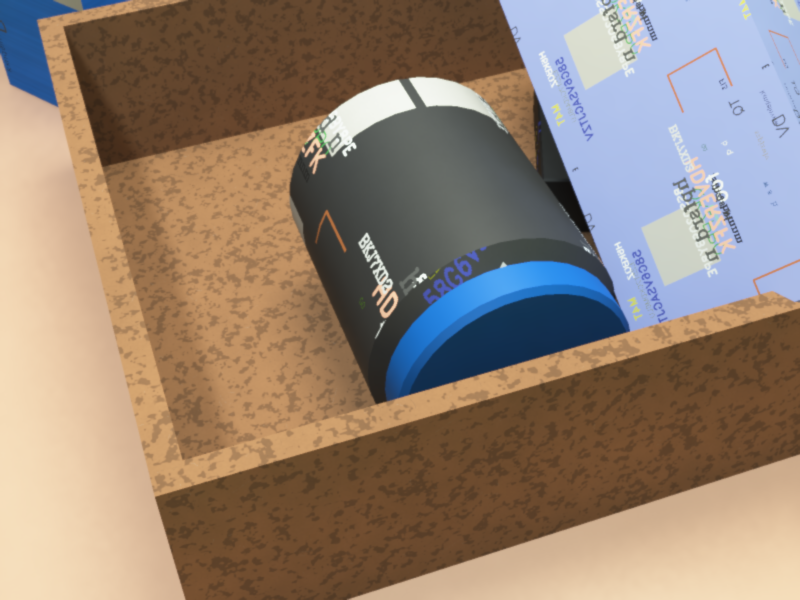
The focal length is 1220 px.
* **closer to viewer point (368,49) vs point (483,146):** point (483,146)
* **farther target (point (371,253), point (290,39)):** point (290,39)
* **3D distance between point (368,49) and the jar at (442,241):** 21 centimetres
